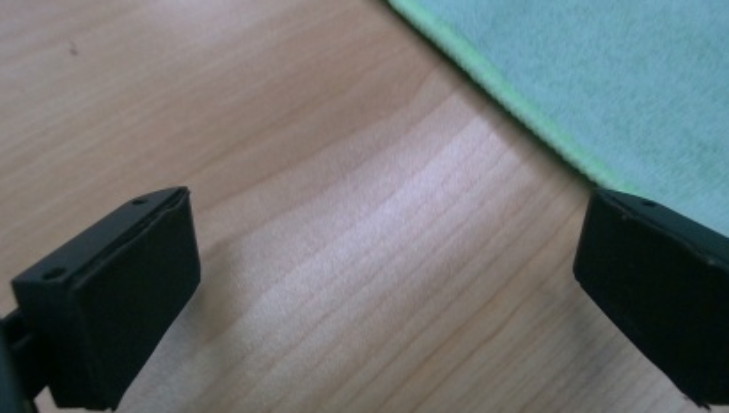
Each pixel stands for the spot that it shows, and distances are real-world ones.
[INFO] measured distance point <417, 163> to point <155, 289>: 7.7 centimeters.
[INFO] spatial distance point <362, 362> to point <249, 302>: 3.3 centimeters.
[INFO] farther one between point <362, 362> and point <417, 163>: Point <417, 163>.
[INFO] larger camera distance point <479, 93> or point <155, 289>: Point <479, 93>.
